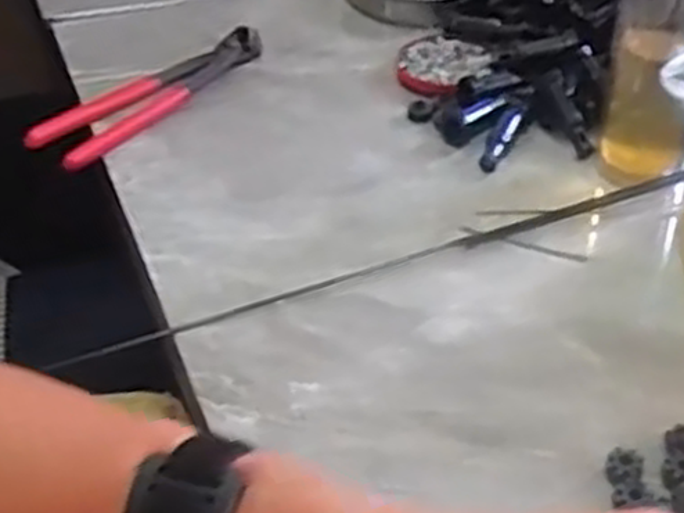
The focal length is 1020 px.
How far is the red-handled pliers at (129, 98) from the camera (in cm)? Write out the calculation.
Edge pixels: (28, 149), (261, 39)
Physical span parallel to the image plane ≈ 18.7 cm
Span in pixels = √((261 − 28)² + (149 − 39)²) = 258 px
Depth = focal length × physical span / span in pixels = 1020 × 18.7 / 258 = 73.9 cm
